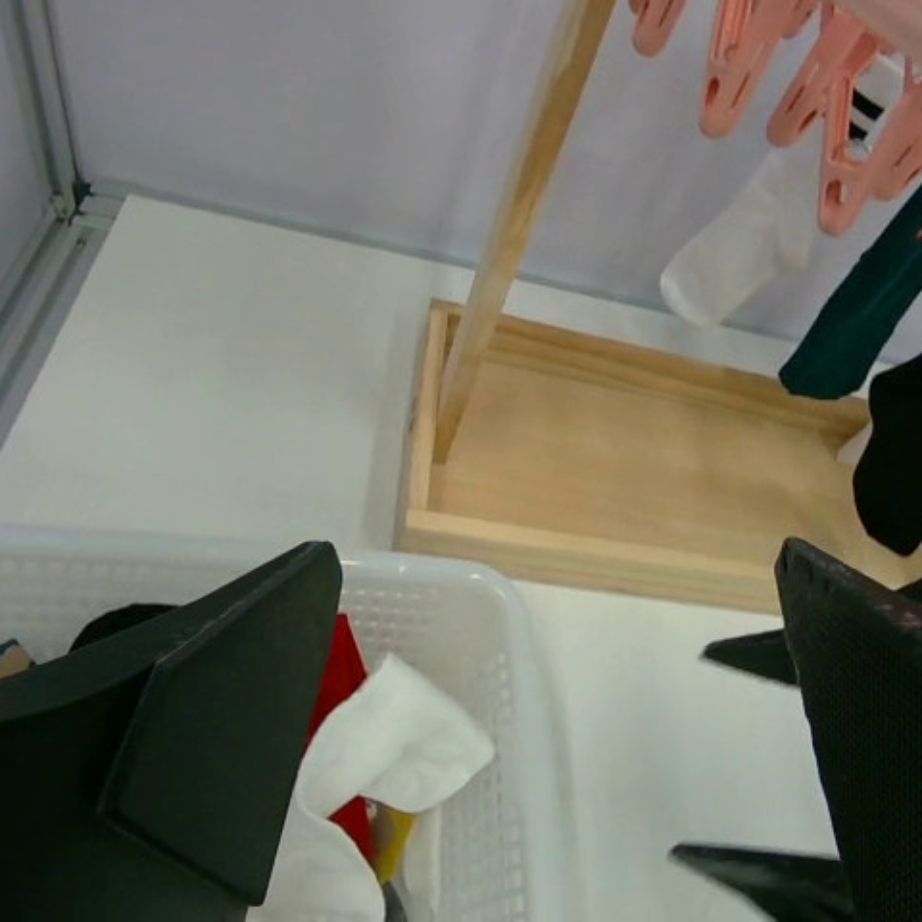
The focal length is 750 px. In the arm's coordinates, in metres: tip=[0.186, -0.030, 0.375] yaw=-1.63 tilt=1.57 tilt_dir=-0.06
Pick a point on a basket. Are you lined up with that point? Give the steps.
Basket: pixel (0, 584)
Going straight down, the gripper lands at: (367, 864)
Offset right in the image ≈ -0.207 m
Offset up in the image ≈ 0.115 m
Image right, in the arm's axes = (cos(yaw), sin(yaw)) = (cos(-1.63), sin(-1.63)) = (-0.059, -0.998)
Image up, in the arm's axes = (-sin(yaw), cos(yaw)) = (0.998, -0.059)
Move = offset right × image right + offset up × image up = -0.207 × (-0.059, -0.998) + 0.115 × (0.998, -0.059) = (0.127, 0.200) m
Target = tip + move = (0.186, -0.030) + (0.127, 0.200) = (0.313, 0.170) m
Distance to move = √(0.127² + 0.200²) = 0.237 m
Lined up (within 0.02 m)? 0.237 ≥ 0.02, so no
